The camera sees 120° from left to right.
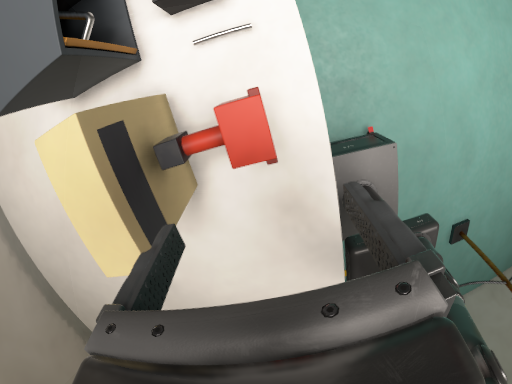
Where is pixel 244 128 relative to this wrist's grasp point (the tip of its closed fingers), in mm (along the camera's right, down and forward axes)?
(-17, -100, 160)

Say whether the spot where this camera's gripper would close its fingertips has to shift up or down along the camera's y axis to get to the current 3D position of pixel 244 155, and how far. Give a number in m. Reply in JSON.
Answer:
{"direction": "up", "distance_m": 0.066}

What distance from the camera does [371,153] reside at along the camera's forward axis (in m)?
1.076

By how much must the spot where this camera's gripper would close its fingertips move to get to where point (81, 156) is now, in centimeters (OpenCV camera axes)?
(-19.7, -5.6, 6.9)

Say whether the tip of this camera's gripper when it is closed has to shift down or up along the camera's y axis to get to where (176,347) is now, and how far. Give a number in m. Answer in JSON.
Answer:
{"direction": "down", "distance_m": 0.026}

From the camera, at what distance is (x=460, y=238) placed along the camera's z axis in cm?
163.4

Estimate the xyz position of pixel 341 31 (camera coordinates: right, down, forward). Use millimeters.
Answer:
(467, -877, 1081)

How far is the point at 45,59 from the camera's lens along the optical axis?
0.669 ft

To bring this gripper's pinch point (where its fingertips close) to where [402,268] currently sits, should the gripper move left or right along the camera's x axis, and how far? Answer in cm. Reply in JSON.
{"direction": "right", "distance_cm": 4.0}

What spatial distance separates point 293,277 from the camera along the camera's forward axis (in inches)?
26.64

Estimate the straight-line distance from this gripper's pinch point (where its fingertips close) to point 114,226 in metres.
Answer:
0.206

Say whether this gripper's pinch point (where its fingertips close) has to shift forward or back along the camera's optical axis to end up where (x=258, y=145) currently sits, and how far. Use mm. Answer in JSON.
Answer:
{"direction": "forward", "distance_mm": 169}

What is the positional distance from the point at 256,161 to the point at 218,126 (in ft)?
0.255

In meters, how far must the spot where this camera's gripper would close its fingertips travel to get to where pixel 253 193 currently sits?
0.409

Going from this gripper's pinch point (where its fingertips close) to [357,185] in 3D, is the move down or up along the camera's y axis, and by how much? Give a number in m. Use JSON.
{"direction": "up", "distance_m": 0.020}

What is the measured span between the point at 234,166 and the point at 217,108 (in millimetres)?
83

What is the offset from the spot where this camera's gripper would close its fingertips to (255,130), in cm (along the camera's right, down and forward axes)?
(-0.2, -9.7, 16.1)

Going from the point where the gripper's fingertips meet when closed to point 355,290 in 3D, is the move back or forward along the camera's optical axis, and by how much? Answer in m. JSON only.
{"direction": "back", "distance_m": 0.095}

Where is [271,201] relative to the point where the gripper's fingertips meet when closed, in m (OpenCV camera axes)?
(0.034, 0.006, 0.417)

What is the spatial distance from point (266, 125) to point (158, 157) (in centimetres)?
16.4
